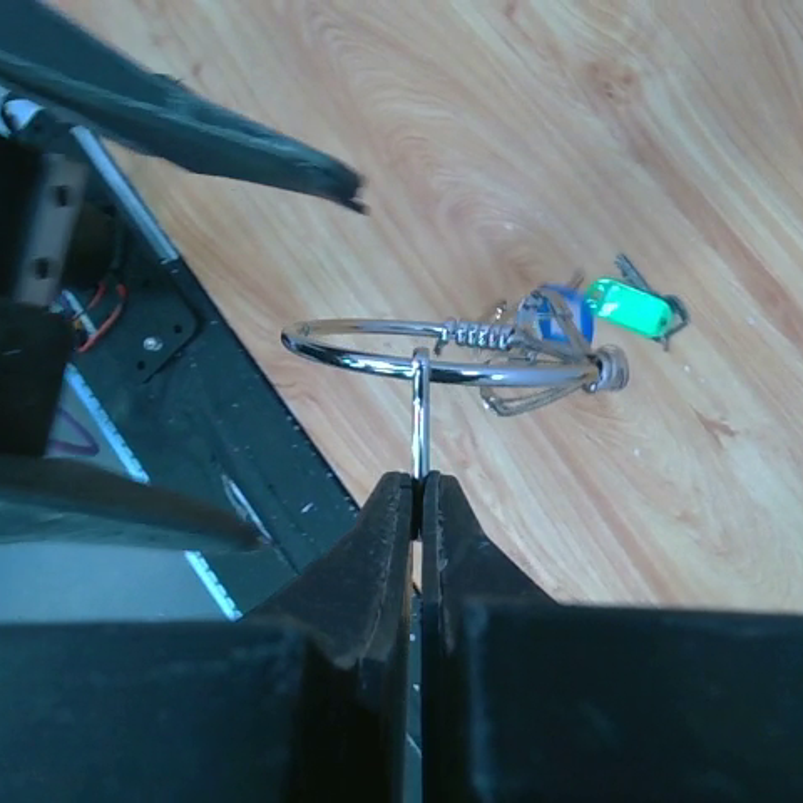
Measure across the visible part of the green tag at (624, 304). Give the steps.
Actual size ≈ 4.9 cm
Edge pixels: (587, 289), (670, 324)
Size in pixels = √((670 - 587)² + (324 - 289)²) = 90 px
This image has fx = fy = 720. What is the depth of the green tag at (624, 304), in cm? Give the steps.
Distance from the camera = focal length × actual size / size in pixels = 720 × 4.9 / 90 = 39.2 cm
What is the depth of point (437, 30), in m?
0.416
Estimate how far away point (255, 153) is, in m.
0.147
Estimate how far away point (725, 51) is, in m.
0.370
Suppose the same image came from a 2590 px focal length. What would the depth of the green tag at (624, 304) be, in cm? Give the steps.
Distance from the camera = focal length × actual size / size in pixels = 2590 × 4.9 / 90 = 141.0 cm
